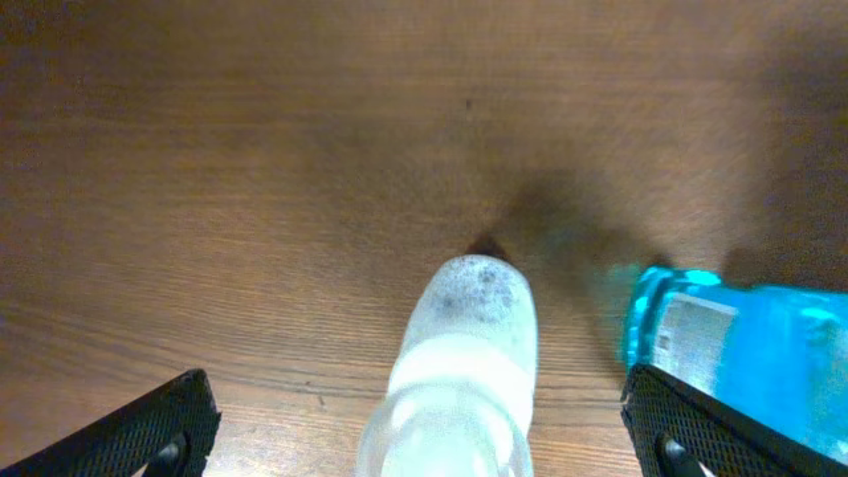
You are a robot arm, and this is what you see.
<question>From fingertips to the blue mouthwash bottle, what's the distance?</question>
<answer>About 10.1cm</answer>
